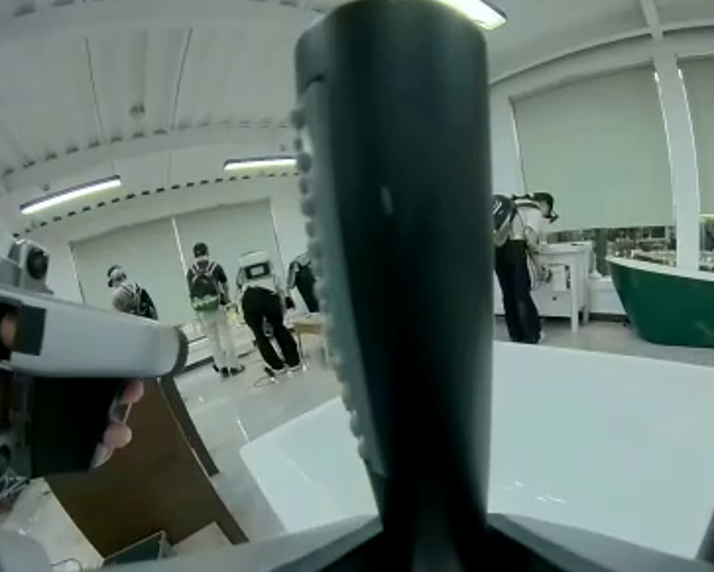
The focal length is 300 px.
What's the 3D distance the surface at x=610, y=248 to the surface at x=685, y=295, in m?
About 1.16 metres.
The surface at x=207, y=374 nearer to the lens than the surface at x=534, y=329? (yes/no)
No
Tell me the distance from the viewpoint to the surface at x=610, y=248. I need it in m.
Looks like 2.26 metres.
does the surface at x=231, y=179 sit further than 3 metres away from the lens
(yes/no)
Yes
distance camera the surface at x=693, y=388
I need it in m.
I'd estimate 0.31 metres.
What's the range from the camera to the surface at x=685, y=295, in m?
It's 1.21 metres away.
